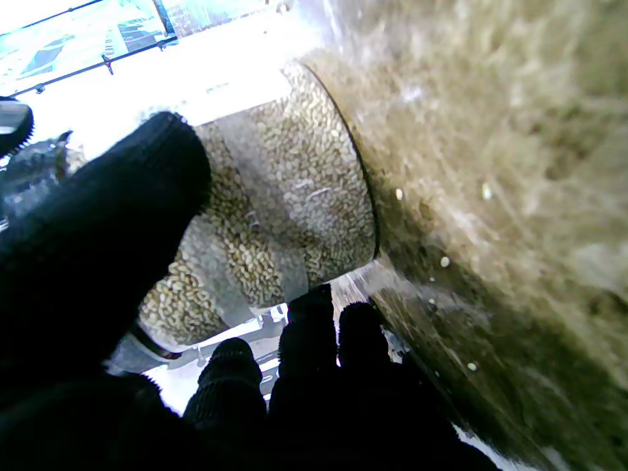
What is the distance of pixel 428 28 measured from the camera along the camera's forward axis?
6.0cm

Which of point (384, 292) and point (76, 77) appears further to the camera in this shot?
point (76, 77)

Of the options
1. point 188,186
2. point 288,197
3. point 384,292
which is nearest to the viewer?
point 188,186

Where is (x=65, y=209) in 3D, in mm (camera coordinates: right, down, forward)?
(-45, -5, 61)

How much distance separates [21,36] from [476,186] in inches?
115.66

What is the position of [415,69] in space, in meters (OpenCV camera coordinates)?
(0.018, -0.030, 0.067)

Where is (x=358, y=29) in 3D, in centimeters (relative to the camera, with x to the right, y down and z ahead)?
(0.9, -4.4, 7.7)

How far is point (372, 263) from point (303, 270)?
0.03 m

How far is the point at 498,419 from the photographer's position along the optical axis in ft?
0.31

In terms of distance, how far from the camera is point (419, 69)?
66 mm

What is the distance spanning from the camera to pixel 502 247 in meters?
0.07

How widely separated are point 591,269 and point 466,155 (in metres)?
0.03

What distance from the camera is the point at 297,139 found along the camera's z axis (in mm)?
101

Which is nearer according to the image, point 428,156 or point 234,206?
point 428,156

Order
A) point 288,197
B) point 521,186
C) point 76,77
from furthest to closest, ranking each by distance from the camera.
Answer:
point 76,77 → point 288,197 → point 521,186

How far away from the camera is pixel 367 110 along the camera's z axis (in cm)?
8.9

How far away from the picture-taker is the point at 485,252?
0.07 metres

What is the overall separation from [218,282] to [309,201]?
1.43 inches

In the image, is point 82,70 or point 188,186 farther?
point 82,70

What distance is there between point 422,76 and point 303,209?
1.93 inches

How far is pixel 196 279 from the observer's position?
0.335ft

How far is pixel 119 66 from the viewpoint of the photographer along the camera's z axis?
1816 millimetres
